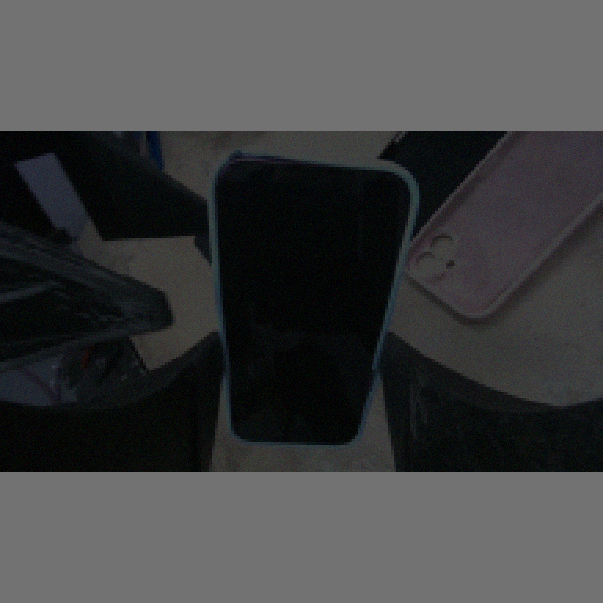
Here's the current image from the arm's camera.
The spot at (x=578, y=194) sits 192 millimetres from the camera.
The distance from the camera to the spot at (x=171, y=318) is 109 millimetres.
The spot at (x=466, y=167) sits 229 millimetres from the camera.
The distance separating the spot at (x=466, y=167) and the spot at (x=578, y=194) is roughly 72 millimetres.
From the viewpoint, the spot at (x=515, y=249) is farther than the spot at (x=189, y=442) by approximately 108 millimetres.
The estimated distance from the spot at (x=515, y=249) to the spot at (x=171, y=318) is 213 millimetres.
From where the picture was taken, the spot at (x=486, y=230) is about 215 millimetres away.
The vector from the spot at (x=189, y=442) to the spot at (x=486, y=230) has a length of 223 millimetres.
